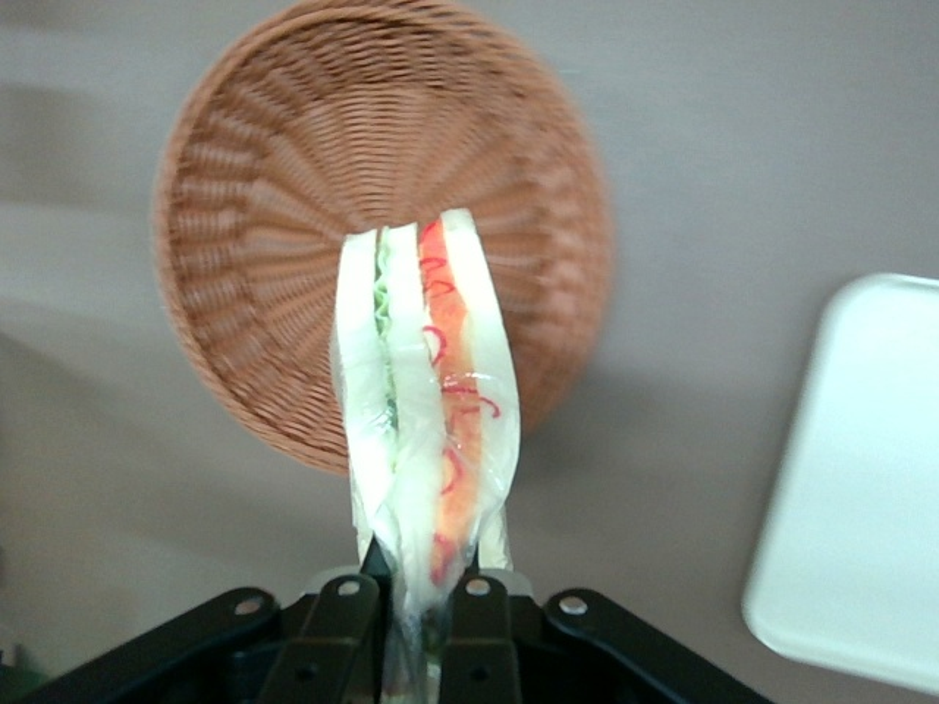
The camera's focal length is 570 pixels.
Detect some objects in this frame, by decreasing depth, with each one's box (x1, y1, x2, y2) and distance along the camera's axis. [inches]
white plastic tray: [744, 274, 939, 694]; 15.1 in
brown wicker basket: [156, 0, 612, 474]; 14.8 in

